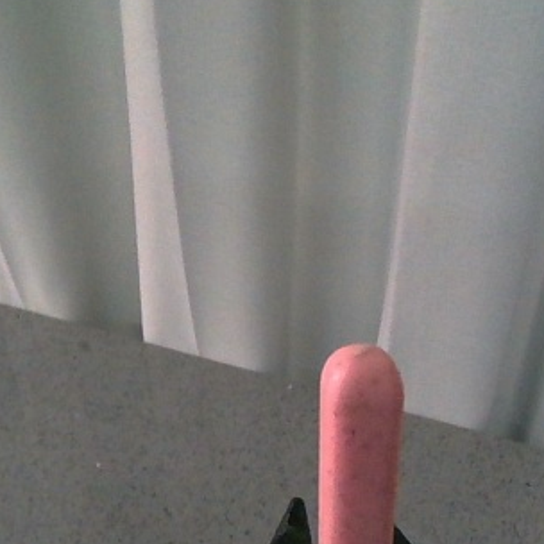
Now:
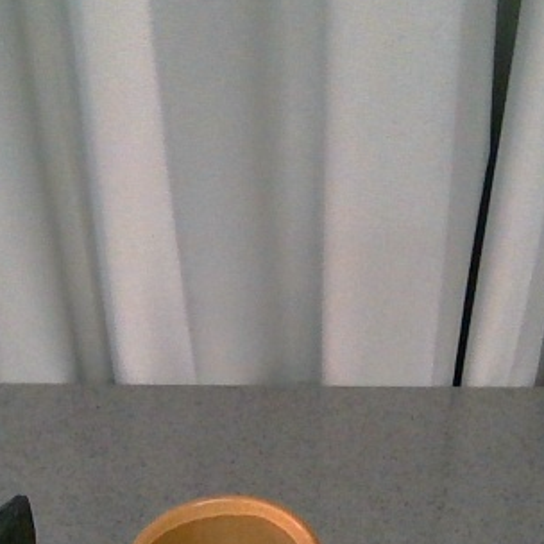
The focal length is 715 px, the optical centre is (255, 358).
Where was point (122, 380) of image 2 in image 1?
out of view
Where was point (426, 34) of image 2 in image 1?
out of view
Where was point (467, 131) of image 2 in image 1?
out of view
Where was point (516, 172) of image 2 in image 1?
out of view
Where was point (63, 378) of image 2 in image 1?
[472, 421]
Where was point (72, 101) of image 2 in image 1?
out of view
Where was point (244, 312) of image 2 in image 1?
out of view
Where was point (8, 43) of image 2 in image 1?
out of view
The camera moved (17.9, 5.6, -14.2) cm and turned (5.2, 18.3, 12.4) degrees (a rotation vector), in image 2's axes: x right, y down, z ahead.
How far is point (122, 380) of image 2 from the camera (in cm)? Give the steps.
Match in image 1: out of view, so can't triangulate
Estimated depth ≈ 66.7 cm
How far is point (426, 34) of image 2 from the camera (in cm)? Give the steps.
Match in image 1: out of view, so can't triangulate
Estimated depth ≈ 49.0 cm
